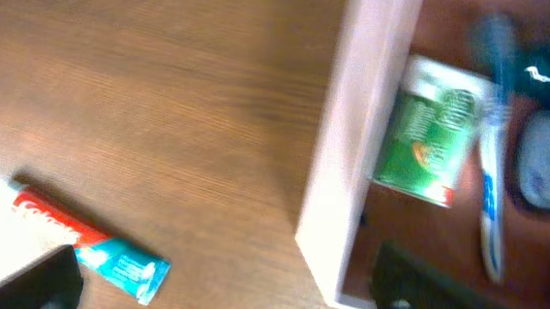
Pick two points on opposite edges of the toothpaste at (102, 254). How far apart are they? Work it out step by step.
Real span ≈ 12.3 cm
Endpoints: (12, 205), (159, 285)
Span in pixels = √((159 - 12)² + (285 - 205)²) = 167 px
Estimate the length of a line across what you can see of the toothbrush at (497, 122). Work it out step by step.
Real span ≈ 19.9 cm
Endpoints: (496, 13), (500, 282)
Span in pixels = √((500 - 496)² + (282 - 13)²) = 269 px
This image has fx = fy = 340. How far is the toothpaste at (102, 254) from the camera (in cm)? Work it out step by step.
Distance = focal length × real span / span in pixels = 340 × 12.3 / 167 = 25.0 cm
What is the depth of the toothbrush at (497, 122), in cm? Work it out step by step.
Distance = focal length × real span / span in pixels = 340 × 19.9 / 269 = 25.2 cm
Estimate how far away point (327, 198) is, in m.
0.205
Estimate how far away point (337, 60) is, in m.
0.246
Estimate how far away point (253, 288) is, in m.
0.259
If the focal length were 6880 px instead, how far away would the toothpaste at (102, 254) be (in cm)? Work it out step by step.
Distance = focal length × real span / span in pixels = 6880 × 12.3 / 167 = 506.7 cm
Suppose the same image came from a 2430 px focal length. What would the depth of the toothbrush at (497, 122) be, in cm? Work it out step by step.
Distance = focal length × real span / span in pixels = 2430 × 19.9 / 269 = 179.8 cm
